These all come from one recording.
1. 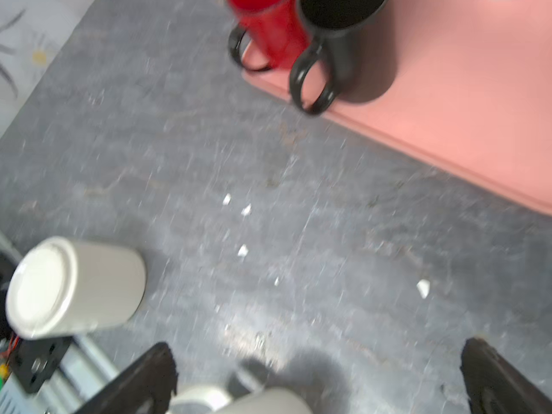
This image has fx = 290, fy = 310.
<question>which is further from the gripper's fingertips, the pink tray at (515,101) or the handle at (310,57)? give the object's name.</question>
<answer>The pink tray</answer>
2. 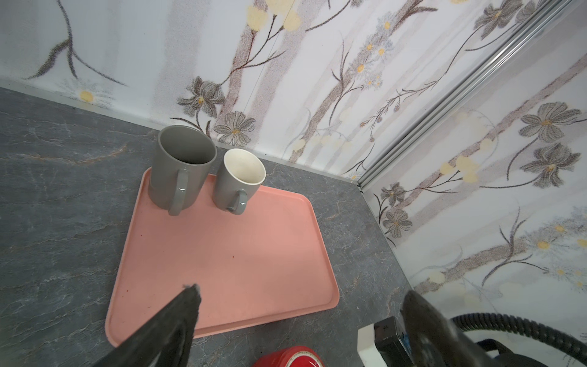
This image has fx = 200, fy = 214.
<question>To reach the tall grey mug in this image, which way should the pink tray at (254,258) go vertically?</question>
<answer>Up</answer>
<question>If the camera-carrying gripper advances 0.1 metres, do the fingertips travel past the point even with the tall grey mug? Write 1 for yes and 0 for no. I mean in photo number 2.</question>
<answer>0</answer>
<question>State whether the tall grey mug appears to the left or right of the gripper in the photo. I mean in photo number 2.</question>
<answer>Left</answer>
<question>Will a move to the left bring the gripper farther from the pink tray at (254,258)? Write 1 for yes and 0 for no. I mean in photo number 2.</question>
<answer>0</answer>
